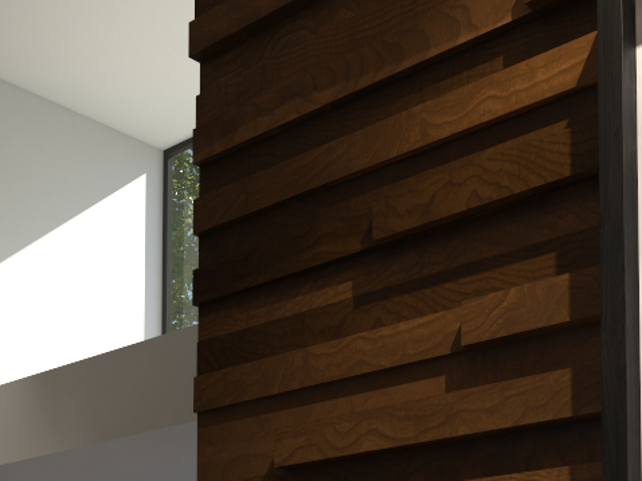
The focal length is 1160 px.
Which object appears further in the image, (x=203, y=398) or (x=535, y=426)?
(x=203, y=398)

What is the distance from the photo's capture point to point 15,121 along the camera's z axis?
932cm

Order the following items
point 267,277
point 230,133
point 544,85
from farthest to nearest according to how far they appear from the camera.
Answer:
point 230,133, point 267,277, point 544,85

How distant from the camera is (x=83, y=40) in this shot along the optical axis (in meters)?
8.88

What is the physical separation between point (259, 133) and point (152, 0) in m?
7.12

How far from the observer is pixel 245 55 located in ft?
5.30

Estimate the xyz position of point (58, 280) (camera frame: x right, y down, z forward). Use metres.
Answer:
(-2.02, 0.28, 9.21)

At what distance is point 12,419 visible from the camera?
22.9 feet

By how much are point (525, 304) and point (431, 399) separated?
0.14m

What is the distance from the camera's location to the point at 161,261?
10092 millimetres

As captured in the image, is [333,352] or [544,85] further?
[333,352]

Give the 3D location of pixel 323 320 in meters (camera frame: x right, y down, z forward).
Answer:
(0.00, 0.09, 1.40)

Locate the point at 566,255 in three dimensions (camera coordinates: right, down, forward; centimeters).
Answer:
(24, 2, 120)

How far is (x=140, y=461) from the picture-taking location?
6885 millimetres

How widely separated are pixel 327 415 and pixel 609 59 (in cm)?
47

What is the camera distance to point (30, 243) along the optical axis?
9.10 meters

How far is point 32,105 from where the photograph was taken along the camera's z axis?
949cm

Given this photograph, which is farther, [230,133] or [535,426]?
[230,133]

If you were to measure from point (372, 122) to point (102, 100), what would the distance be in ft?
27.7

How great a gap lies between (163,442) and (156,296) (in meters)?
3.65

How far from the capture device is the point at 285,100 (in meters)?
1.52

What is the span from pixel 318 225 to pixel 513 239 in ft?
0.88

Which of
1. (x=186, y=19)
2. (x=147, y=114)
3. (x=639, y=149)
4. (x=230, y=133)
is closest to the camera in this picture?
(x=639, y=149)
